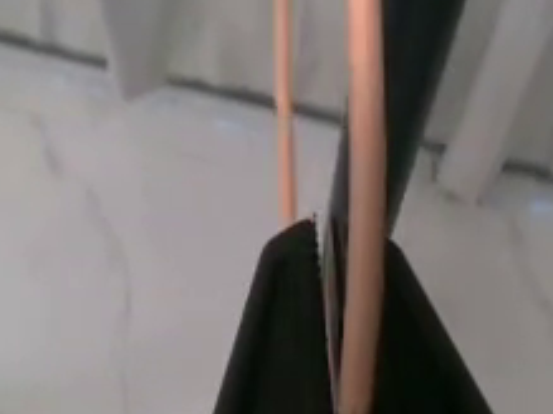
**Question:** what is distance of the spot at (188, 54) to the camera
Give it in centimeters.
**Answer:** I'd say 129.8 centimeters.

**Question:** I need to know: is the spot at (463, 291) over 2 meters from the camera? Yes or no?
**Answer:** no

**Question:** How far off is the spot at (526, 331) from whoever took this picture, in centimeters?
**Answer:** That's 116.5 centimeters.

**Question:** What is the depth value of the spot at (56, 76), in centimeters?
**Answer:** Around 136.1 centimeters.

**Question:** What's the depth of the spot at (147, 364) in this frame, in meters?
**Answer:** 1.123 meters, roughly.

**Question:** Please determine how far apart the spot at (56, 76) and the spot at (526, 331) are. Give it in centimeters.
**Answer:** Just about 84.7 centimeters.

